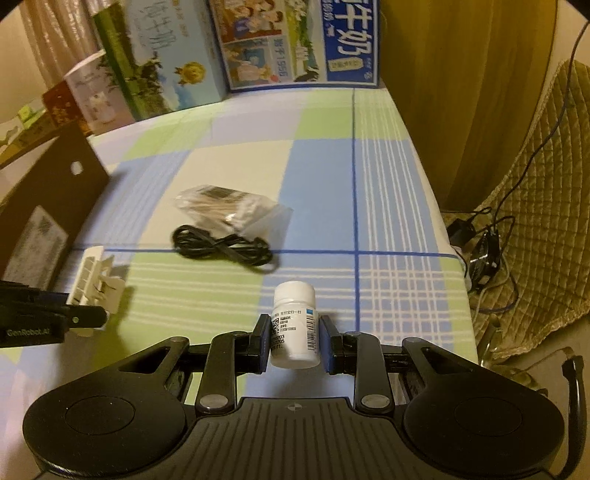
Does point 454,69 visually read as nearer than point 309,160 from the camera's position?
No

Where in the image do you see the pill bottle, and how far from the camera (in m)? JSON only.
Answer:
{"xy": [295, 325], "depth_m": 0.131}

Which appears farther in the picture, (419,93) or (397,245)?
(419,93)

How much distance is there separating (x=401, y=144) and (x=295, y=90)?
24.0 centimetres

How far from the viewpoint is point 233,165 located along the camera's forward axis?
31.9cm

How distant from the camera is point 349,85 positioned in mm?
421

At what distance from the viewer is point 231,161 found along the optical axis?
325 mm

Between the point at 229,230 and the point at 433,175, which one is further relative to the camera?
the point at 433,175

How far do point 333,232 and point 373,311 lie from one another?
0.081 m

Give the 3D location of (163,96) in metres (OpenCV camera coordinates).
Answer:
(-0.254, -0.309, 0.427)

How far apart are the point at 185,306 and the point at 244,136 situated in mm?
252

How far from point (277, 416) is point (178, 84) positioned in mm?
543

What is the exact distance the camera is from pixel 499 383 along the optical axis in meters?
0.053

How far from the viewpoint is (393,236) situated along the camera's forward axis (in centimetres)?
23.4

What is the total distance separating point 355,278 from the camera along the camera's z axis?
0.215 meters

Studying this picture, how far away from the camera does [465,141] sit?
57.7cm

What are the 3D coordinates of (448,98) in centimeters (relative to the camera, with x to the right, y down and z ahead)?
(35.8, -36.4, 49.1)

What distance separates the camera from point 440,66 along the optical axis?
43.1cm
